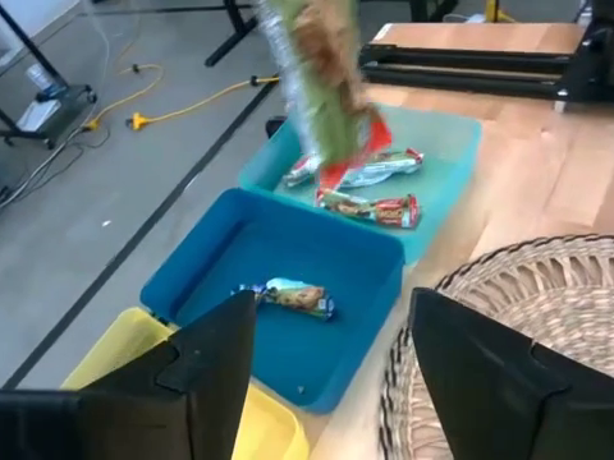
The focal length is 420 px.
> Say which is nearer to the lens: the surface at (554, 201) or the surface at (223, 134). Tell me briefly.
Should be the surface at (554, 201).
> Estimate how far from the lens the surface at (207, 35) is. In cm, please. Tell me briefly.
The depth is 320 centimetres.
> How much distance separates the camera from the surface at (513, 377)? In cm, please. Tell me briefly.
6 centimetres.
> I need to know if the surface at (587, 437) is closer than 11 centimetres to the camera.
Yes.
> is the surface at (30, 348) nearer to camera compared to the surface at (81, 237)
Yes.
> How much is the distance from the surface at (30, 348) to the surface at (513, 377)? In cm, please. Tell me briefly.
Just about 209 centimetres.
